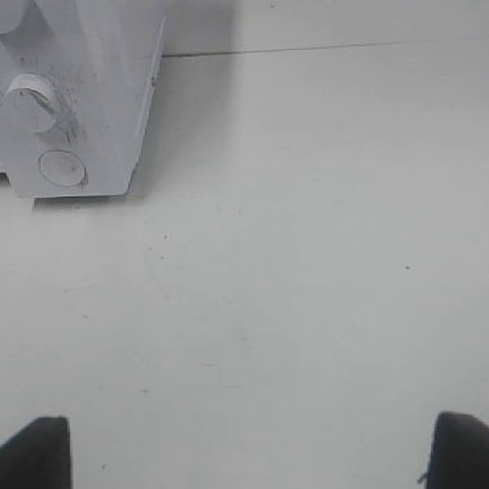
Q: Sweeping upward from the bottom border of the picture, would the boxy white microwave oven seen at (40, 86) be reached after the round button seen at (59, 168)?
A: Yes.
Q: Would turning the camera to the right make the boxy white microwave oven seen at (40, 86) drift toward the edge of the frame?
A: Yes.
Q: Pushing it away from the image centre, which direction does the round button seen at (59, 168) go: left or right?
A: Left.
